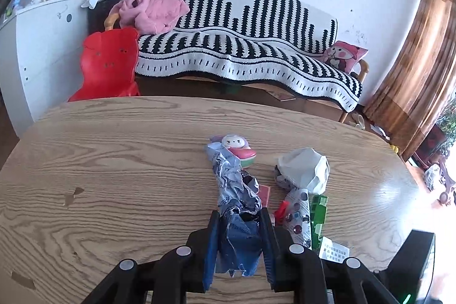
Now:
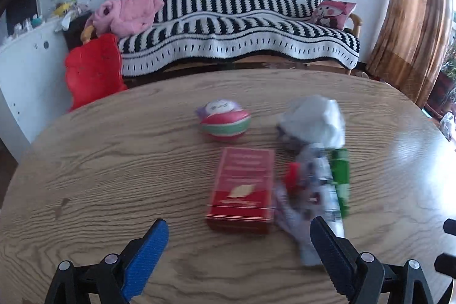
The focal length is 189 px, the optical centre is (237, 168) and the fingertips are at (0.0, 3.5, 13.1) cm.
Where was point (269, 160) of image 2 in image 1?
[265, 194]
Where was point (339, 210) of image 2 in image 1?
[311, 241]
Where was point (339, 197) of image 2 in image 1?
[314, 233]
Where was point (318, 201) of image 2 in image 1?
[298, 232]
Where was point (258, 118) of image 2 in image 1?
[260, 155]
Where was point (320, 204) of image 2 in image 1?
[299, 234]
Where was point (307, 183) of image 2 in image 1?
[292, 217]
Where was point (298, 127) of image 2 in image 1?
[292, 172]
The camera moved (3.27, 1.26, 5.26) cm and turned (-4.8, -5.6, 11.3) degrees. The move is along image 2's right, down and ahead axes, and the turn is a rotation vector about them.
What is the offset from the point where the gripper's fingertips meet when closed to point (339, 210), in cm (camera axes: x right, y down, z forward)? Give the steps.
Match in image 1: (311, 241)
Lens distortion: too large to triangulate
Estimated depth ≈ 14.7 cm
Right of the camera ≈ 9.1 cm
Down from the camera ≈ 3.8 cm
From the fingertips = (right, down, depth) − fingertips = (9.1, 3.8, 14.7) − (0.0, 3.5, 13.1) = (9.1, 0.3, 1.6) cm
Between the fingers? no
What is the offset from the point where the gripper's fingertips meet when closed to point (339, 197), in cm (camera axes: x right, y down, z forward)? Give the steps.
Match in image 1: (314, 233)
Lens distortion: too large to triangulate
Estimated depth ≈ 15.4 cm
Right of the camera ≈ 9.4 cm
Down from the camera ≈ 2.7 cm
From the fingertips = (right, down, depth) − fingertips = (9.4, 2.7, 15.4) − (0.0, 3.5, 13.1) = (9.4, -0.8, 2.3) cm
Between the fingers? no
